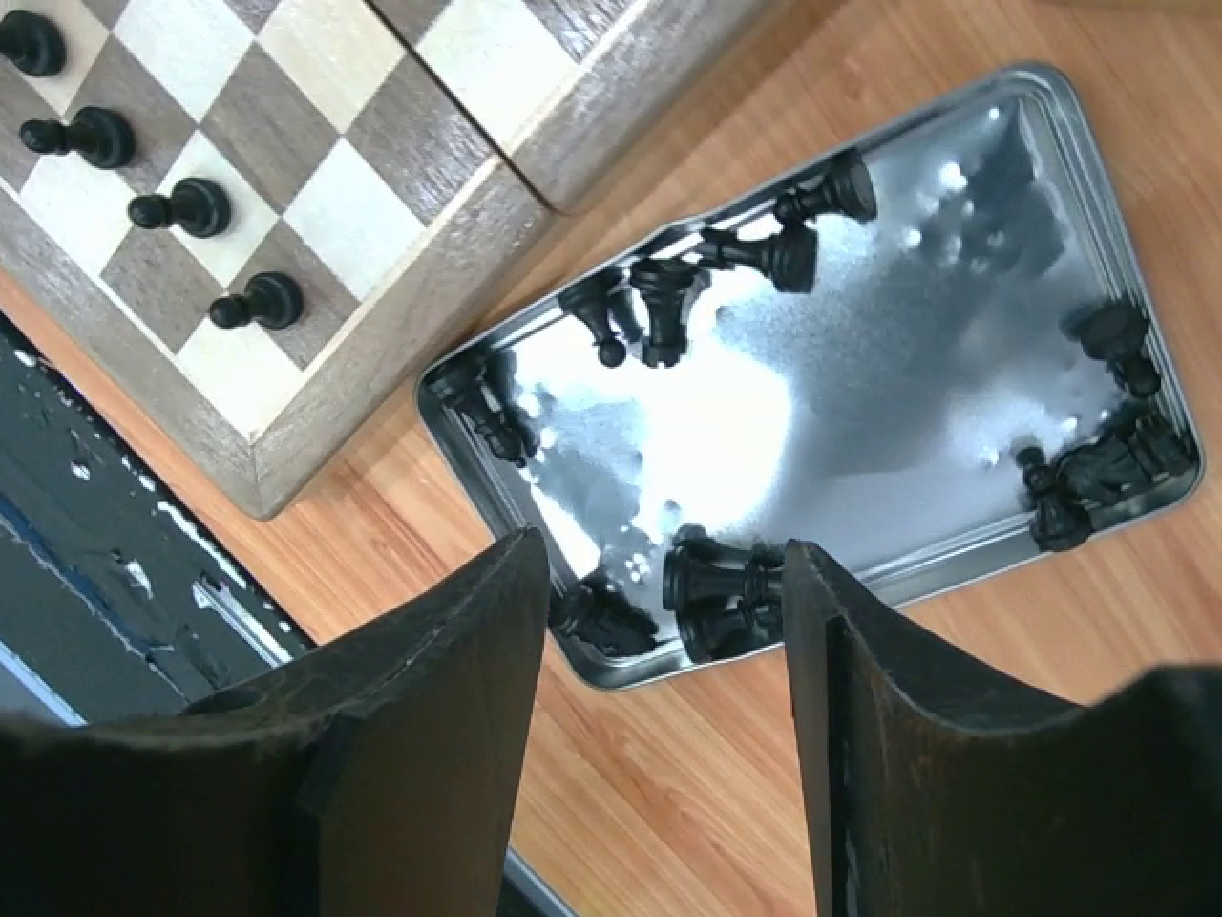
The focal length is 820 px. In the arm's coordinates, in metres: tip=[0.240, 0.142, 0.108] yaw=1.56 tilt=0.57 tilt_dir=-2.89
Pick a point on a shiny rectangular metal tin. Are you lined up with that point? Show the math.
Shiny rectangular metal tin: at (925, 381)
Where the gripper would land: (733, 411)
Gap right in the image: about 0.053 m
Gap up in the image: about 0.012 m
Image right, in the arm's axes = (cos(yaw), sin(yaw)) = (cos(1.56), sin(1.56)) = (0.011, 1.000)
Image up, in the arm's axes = (-sin(yaw), cos(yaw)) = (-1.000, 0.011)
Move = gap right * image right + gap up * image up = 0.053 * (0.011, 1.000) + 0.012 * (-1.000, 0.011) = (-0.011, 0.053) m
New position = tip + move = (0.240, 0.142) + (-0.011, 0.053) = (0.229, 0.195) m
Distance to move = sqrt((-0.011)^2 + 0.053^2) = 0.054 m
Lined up (within 0.02 m)? 0.054 >= 0.02, so no
